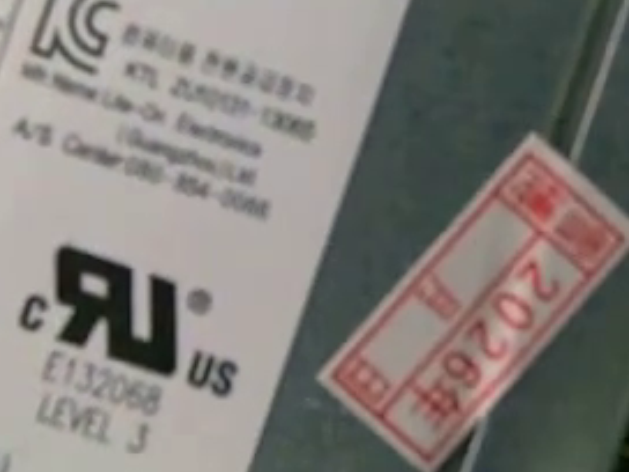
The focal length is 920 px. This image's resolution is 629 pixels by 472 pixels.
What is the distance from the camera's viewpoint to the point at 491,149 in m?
0.042

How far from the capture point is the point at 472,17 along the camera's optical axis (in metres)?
0.042

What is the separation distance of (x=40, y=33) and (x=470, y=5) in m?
0.020

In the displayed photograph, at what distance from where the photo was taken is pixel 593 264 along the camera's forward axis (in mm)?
43

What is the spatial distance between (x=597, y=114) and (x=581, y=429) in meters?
0.015

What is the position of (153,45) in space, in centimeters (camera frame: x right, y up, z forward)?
(-0.7, 0.9, 4.2)

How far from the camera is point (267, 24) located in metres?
0.042

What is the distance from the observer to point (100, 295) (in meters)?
0.042

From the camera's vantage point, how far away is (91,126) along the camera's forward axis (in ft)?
0.137

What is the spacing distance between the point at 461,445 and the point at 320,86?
0.018 metres

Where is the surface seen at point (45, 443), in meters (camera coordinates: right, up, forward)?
(-0.012, -0.009, 0.042)

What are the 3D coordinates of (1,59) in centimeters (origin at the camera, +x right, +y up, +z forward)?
(-1.4, 0.8, 4.2)

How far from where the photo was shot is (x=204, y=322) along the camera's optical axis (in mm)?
42

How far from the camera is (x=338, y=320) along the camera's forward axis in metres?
0.042

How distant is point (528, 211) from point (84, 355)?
2.1cm

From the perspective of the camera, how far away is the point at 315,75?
0.042m

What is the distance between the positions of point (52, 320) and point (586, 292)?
0.025 meters
